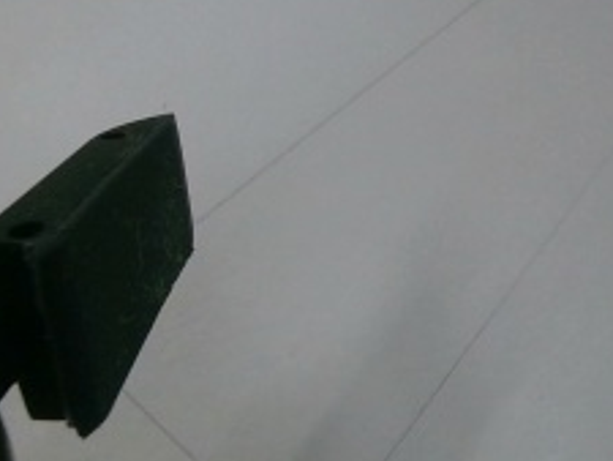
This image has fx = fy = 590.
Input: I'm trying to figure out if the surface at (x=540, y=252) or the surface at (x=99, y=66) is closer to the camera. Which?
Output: surface at (x=540, y=252)
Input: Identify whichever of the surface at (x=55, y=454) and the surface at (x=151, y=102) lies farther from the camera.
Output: surface at (x=151, y=102)
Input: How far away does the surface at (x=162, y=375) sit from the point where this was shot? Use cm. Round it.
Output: 17
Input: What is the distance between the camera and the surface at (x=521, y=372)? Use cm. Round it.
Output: 16
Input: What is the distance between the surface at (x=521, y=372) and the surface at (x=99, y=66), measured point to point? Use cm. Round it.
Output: 19
